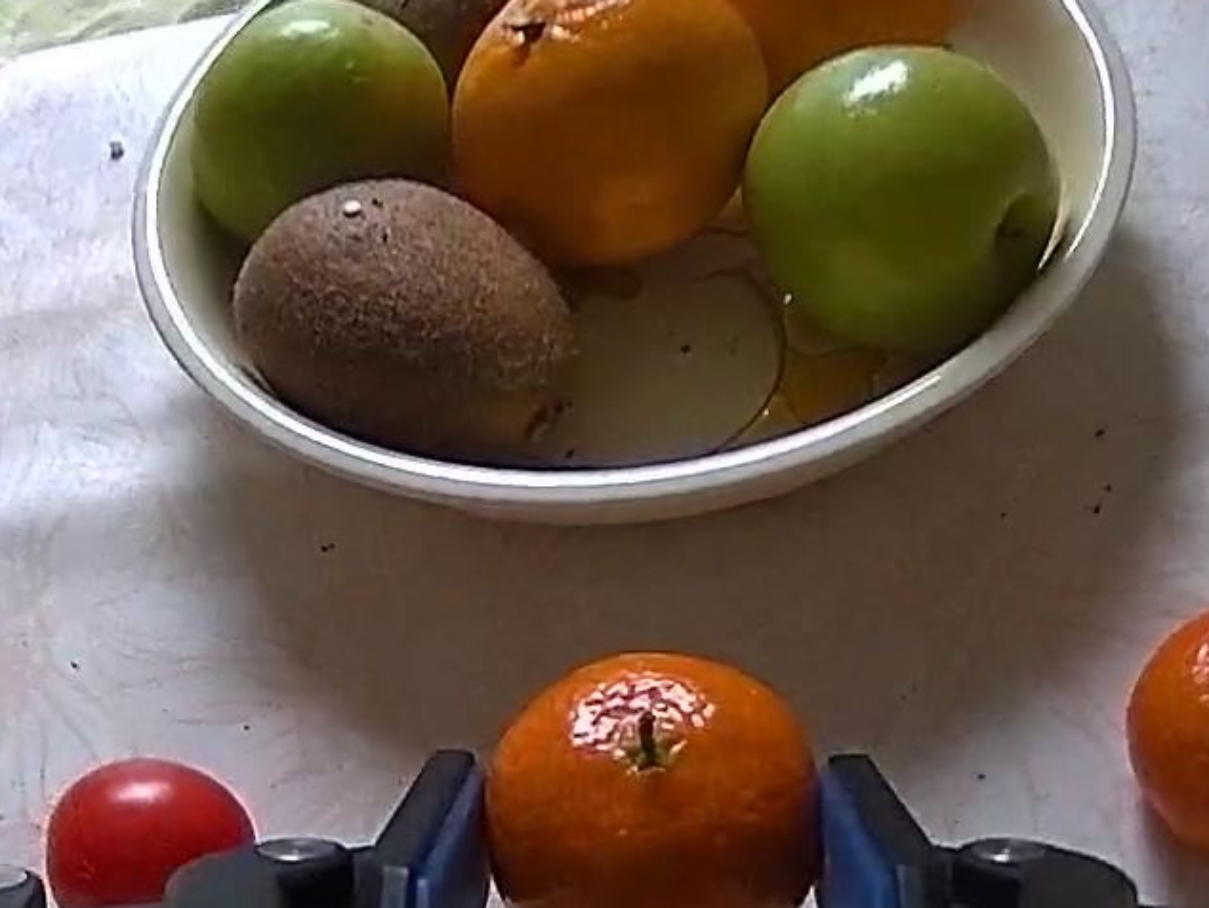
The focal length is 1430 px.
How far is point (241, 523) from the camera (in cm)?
26.0
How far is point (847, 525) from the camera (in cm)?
24.3
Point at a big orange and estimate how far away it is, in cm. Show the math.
Position in the image: (645, 805)
Endpoints: (487, 819), (817, 819)
Span in pixels = 817 - 487 = 330 px
Actual span ≈ 2.9 cm
Depth = focal length * actual span / span in pixels = 1430 * 2.9 / 330 = 12.6 cm
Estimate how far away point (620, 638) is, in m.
0.23
